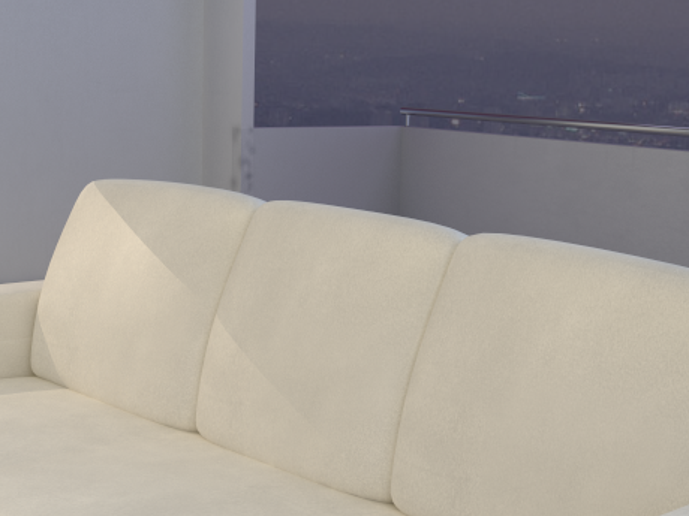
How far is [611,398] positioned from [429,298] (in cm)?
47

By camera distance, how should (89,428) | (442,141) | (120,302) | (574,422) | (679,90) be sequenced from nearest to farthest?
(574,422) → (89,428) → (120,302) → (442,141) → (679,90)

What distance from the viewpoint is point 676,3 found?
9.60 metres

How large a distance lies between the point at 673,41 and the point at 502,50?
4.10 ft

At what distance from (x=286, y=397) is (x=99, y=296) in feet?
2.26

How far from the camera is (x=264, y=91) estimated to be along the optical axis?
10.1 metres

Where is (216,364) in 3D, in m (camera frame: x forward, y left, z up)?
(2.67, 0.26, -0.21)

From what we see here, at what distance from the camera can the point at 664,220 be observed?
6222 mm

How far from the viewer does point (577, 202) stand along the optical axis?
6.60 metres

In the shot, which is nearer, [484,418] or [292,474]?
[484,418]

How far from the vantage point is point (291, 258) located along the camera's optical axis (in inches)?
102

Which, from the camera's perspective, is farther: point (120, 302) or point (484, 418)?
point (120, 302)

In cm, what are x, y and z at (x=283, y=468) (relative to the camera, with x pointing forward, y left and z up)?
(249, 11, -40)

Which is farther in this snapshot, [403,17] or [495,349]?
[403,17]

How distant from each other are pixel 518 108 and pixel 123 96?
159 inches

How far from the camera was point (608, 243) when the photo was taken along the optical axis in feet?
21.2

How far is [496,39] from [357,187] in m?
2.99

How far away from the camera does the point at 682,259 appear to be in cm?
616

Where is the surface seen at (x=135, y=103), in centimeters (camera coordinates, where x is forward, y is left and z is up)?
(669, 103, 77)

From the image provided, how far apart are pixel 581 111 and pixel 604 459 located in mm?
8079

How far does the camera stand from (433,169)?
24.0 ft

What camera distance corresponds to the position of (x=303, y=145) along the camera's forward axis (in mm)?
7015

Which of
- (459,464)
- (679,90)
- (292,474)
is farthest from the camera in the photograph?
(679,90)
